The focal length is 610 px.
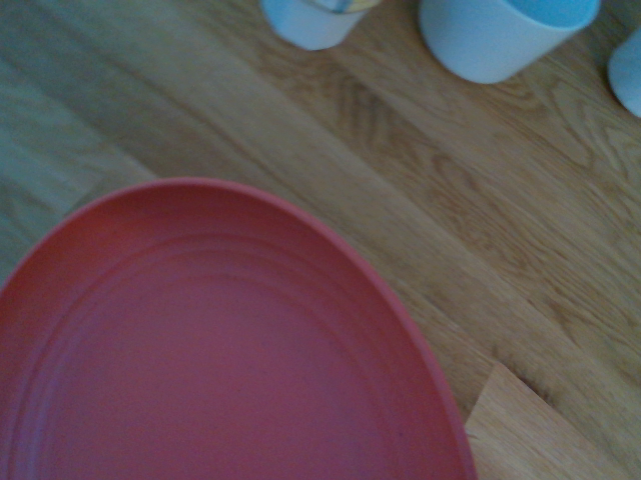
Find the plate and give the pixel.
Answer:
(211, 350)

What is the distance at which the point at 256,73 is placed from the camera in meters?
0.38

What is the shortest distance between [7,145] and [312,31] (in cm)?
18.7

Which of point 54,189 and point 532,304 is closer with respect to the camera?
point 54,189

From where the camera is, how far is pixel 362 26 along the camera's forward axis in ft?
1.38

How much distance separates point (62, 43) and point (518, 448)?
0.35 meters

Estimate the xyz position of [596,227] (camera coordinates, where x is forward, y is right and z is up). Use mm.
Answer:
(449, 201, 5)

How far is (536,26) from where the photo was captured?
14.59 inches

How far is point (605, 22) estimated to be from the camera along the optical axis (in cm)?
52.0

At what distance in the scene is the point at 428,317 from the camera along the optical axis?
37.5 centimetres

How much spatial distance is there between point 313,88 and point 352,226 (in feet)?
0.31

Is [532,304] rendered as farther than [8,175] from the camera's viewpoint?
Yes

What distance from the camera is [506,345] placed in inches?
15.39

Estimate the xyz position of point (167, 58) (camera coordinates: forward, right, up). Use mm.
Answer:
(359, -90, 104)

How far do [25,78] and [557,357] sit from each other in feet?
1.18

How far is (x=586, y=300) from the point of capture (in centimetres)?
42.6

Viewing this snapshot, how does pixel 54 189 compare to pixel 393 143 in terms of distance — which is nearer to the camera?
pixel 54 189

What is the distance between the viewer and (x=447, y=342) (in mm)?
375
